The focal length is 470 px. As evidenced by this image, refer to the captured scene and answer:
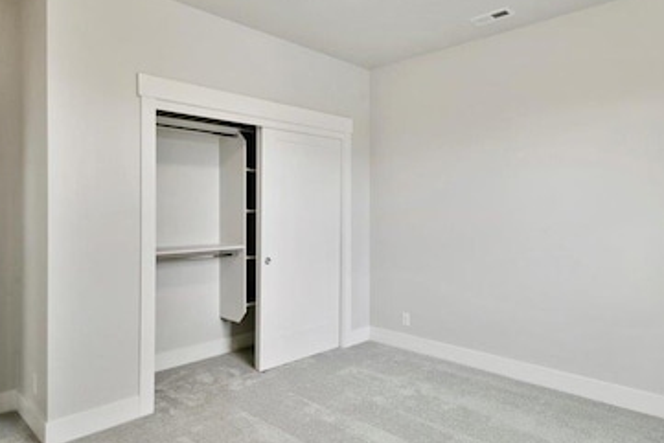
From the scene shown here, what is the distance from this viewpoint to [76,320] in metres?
2.98

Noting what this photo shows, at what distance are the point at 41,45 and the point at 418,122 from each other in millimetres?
3059

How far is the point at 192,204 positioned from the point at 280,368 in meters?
1.66

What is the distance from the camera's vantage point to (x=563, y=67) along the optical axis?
3444mm

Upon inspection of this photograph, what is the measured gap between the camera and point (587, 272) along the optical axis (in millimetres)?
3388

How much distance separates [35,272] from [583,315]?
373 centimetres

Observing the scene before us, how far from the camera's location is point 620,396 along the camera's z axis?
128 inches

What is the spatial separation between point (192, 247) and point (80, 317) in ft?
4.40

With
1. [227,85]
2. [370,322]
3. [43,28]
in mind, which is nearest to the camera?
[43,28]

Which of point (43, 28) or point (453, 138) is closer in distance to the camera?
point (43, 28)

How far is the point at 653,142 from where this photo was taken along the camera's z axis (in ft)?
9.97

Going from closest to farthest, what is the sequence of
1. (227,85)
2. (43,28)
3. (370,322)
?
1. (43,28)
2. (227,85)
3. (370,322)

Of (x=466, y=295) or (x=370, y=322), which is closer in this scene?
(x=466, y=295)

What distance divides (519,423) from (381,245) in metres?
2.19

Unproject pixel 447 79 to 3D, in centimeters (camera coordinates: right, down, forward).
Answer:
(109, -132, 420)

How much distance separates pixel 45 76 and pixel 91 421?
83.1 inches

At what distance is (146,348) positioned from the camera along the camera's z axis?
3286mm

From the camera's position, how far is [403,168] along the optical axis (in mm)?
4602

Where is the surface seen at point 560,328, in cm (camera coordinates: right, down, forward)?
(175, 80, 356)

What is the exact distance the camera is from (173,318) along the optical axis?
4219 mm

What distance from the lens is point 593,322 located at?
3.38 m

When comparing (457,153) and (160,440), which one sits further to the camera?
(457,153)

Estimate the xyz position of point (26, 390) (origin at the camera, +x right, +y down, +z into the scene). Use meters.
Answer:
(-1.95, 1.07, 3.22)
